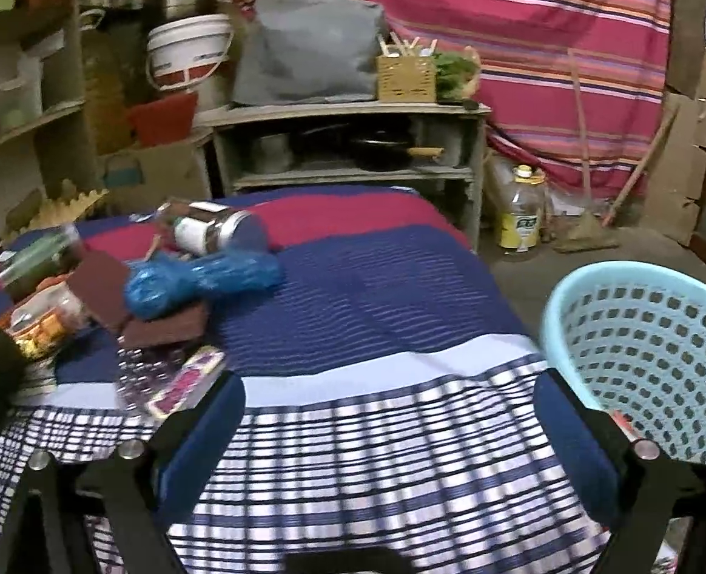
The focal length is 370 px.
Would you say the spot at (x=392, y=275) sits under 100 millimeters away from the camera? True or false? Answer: False.
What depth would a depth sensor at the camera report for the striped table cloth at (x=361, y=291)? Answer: Roughly 305 millimeters.
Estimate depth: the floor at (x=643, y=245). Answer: Roughly 1252 millimeters.
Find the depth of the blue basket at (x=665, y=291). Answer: Roughly 276 millimeters.
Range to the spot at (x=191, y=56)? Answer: Roughly 920 millimeters.
